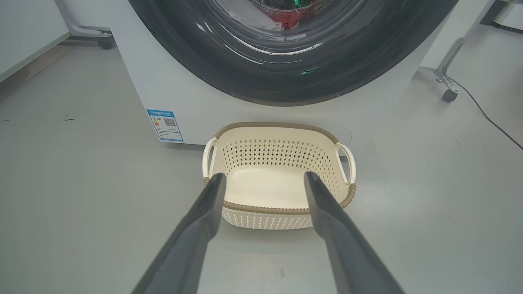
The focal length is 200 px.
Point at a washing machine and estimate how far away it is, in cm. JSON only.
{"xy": [302, 61], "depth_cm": 29.5}
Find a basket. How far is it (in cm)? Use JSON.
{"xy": [266, 152], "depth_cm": 42.6}
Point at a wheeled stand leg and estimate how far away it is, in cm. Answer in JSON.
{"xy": [79, 32], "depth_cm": 65.5}
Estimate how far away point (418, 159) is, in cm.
55.0
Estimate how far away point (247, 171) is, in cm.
44.8
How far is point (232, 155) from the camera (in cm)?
40.8
